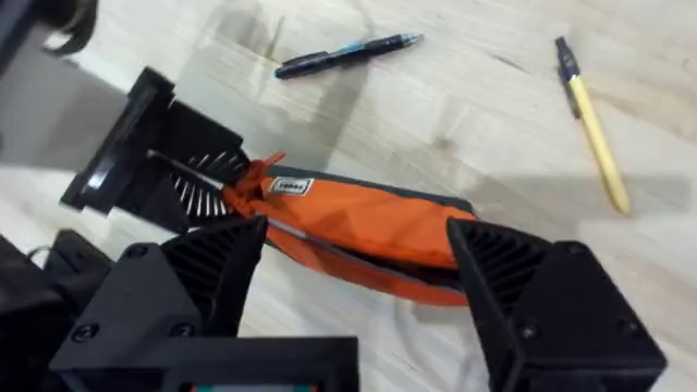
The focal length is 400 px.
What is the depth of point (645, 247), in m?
0.309
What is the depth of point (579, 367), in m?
0.103
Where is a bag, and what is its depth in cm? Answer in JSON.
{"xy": [370, 222], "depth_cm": 29.0}
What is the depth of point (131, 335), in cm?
11.2
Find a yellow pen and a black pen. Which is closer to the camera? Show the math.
Yellow pen: at (594, 125), depth ~ 31.2 cm
Black pen: at (343, 54), depth ~ 37.2 cm
Compare the depths: 31.2 < 37.2
Closer to the camera: yellow pen
